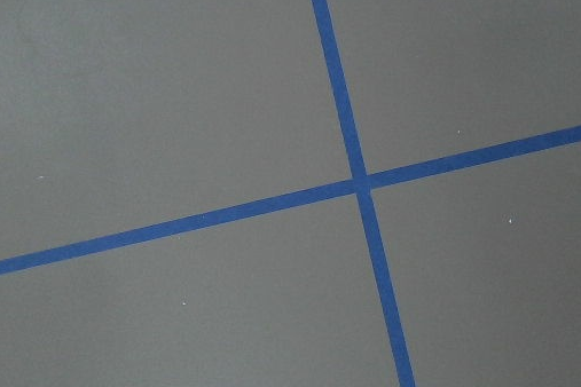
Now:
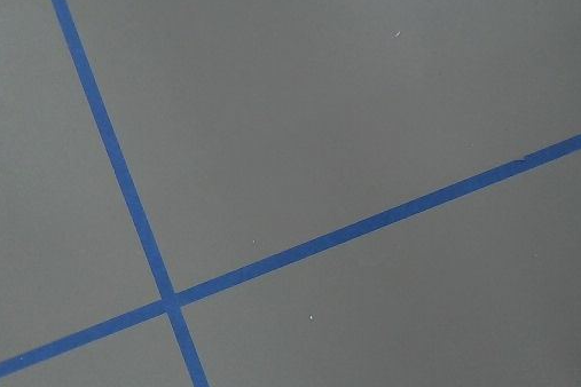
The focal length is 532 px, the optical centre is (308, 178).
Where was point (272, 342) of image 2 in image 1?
[462, 240]
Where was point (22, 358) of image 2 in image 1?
[208, 217]
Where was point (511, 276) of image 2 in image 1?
out of view
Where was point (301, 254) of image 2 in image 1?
[508, 153]
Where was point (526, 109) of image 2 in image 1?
out of view
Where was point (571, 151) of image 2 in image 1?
out of view
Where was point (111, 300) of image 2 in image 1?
[302, 173]
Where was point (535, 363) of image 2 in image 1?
out of view
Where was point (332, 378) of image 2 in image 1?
[523, 286]
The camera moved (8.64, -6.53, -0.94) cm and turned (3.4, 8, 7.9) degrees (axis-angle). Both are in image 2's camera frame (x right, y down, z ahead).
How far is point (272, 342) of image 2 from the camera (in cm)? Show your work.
In image 1: (462, 240)
Lens distortion: small
Corrected for the turn = (462, 240) rotated by (-3.4, -8, -7.9) degrees = (394, 253)
Parallax in x = 394 − 272 = 122 px
Pixels from centre = 394 − 308 = 86 px
Depth = (focal length × move right − pixels from centre × move ahead) / parallax = (532 × 8.64 − 86 × (-0.94)) / 122 = (4596.48 − (-80.84)) / 122 = 4677.32 / 122 = 38.3 cm
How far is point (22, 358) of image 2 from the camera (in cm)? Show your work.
In image 1: (208, 217)
Lens distortion: small
Corrected for the turn = (208, 217) rotated by (-3.4, -8, -7.9) degrees = (137, 270)
Parallax in x = 137 − 22 = 115 px
Pixels from centre = 137 − 308 = -171 px
Depth = (focal length × move right − pixels from centre × move ahead) / parallax = (532 × 8.64 − (-171) × (-0.94)) / 115 = (4596.48 − 160.74) / 115 = 4435.74 / 115 = 38.6 cm
